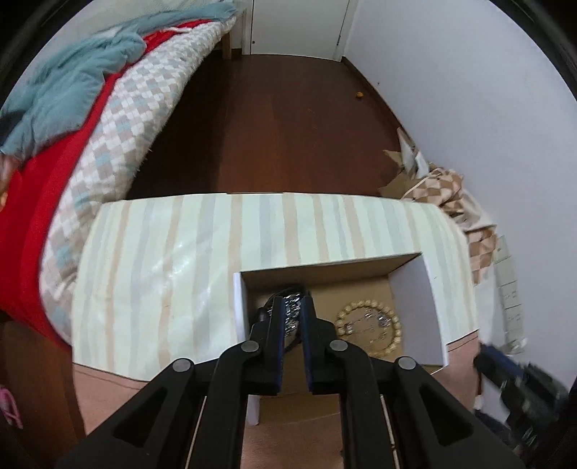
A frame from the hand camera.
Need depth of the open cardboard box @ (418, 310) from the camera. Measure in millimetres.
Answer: It's 191 mm away.
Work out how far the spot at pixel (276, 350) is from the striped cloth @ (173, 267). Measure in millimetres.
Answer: Somewhere around 188 mm.
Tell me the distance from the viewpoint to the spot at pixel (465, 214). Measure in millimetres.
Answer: Maybe 591 mm.
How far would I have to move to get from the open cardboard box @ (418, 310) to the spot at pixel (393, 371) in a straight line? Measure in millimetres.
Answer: Roughly 162 mm in a straight line.
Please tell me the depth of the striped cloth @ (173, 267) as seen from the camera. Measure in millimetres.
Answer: The depth is 219 mm.
